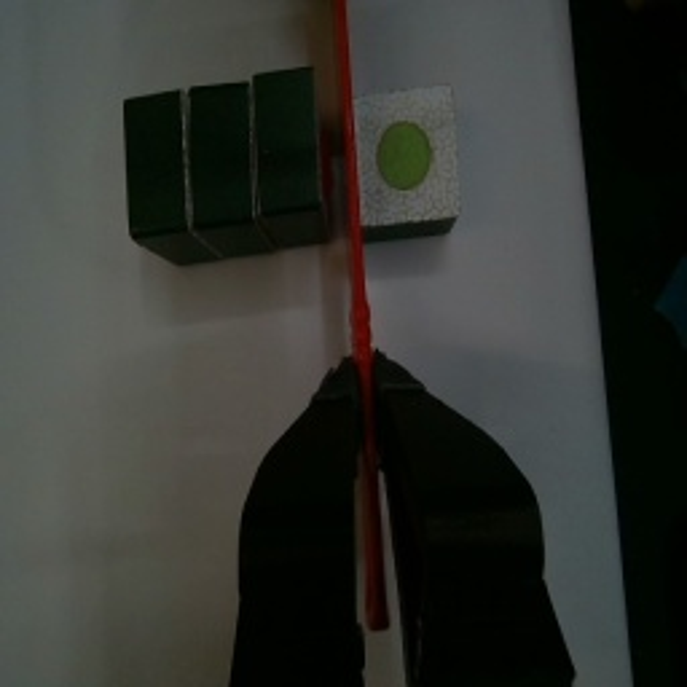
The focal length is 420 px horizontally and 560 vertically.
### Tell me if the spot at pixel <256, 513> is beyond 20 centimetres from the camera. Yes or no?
No

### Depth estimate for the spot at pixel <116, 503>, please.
16.6 centimetres

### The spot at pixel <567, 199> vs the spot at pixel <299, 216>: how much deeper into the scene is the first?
2.6 centimetres

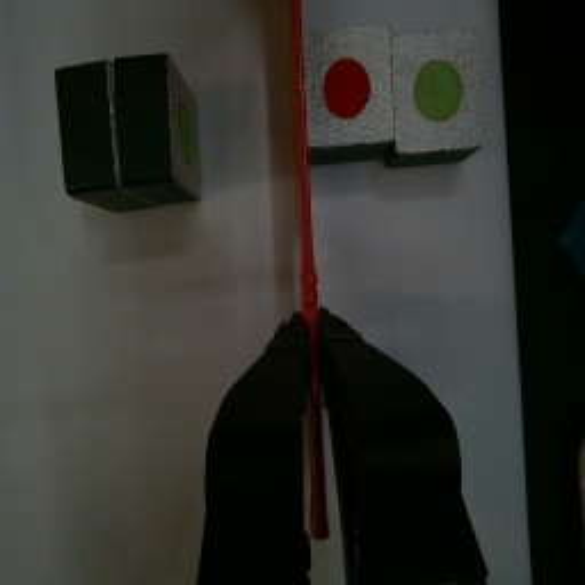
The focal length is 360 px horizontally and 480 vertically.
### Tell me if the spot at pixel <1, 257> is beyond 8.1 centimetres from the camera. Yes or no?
Yes

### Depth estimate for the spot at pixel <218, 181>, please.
17.4 centimetres

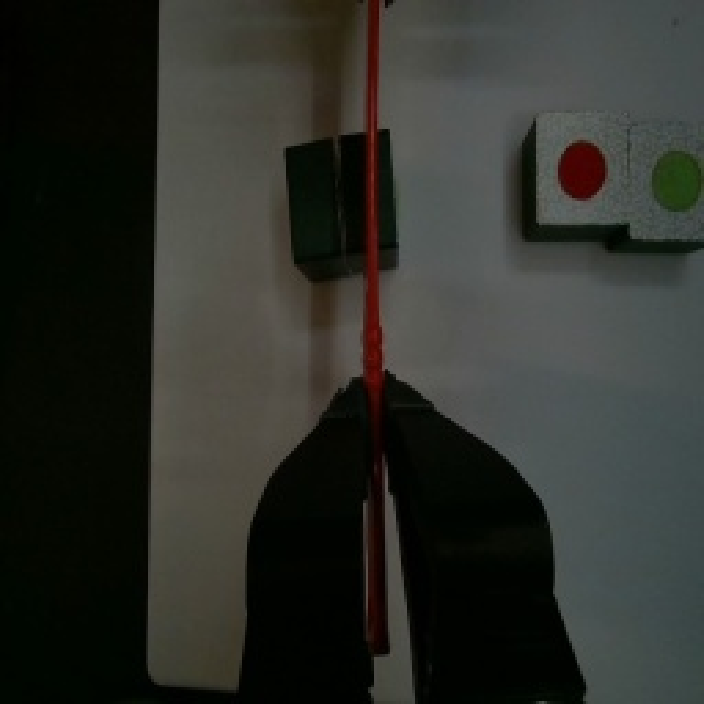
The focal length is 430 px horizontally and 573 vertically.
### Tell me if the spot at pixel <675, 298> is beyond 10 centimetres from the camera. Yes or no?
Yes

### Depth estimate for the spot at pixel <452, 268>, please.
20.0 centimetres

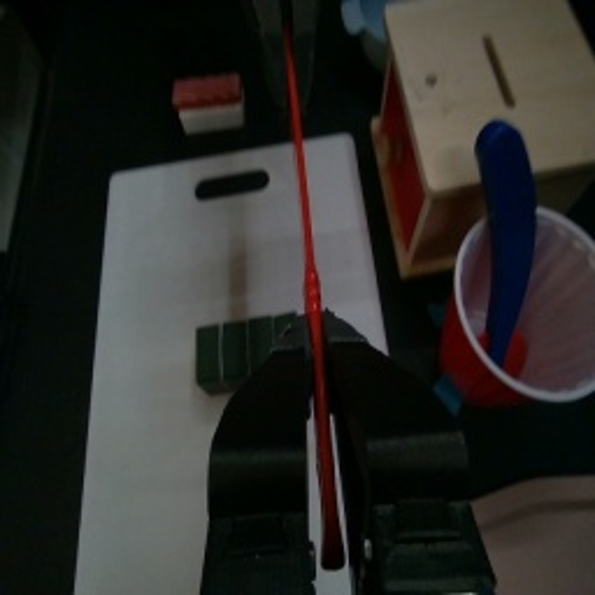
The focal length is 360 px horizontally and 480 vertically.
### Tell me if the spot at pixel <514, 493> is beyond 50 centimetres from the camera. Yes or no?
No

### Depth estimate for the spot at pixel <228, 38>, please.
41.5 centimetres

